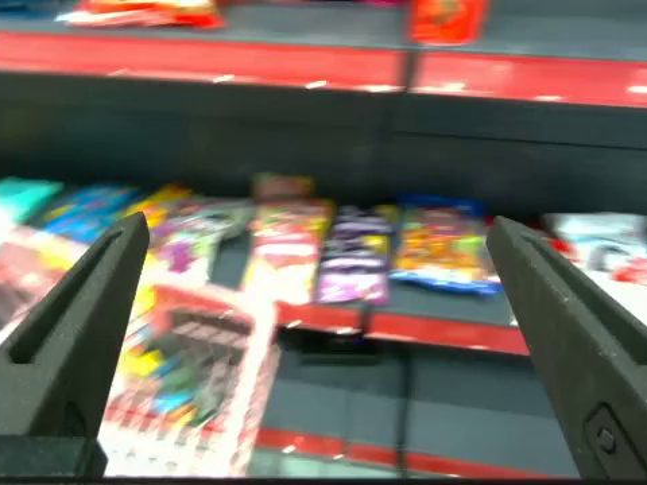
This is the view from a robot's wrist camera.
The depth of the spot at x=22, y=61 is 49.5 cm.
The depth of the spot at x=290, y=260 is 76.7 cm.
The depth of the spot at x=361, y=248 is 81.0 cm.
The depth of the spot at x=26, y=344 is 8.0 cm.
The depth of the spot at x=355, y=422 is 100.4 cm.
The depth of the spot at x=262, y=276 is 75.2 cm.
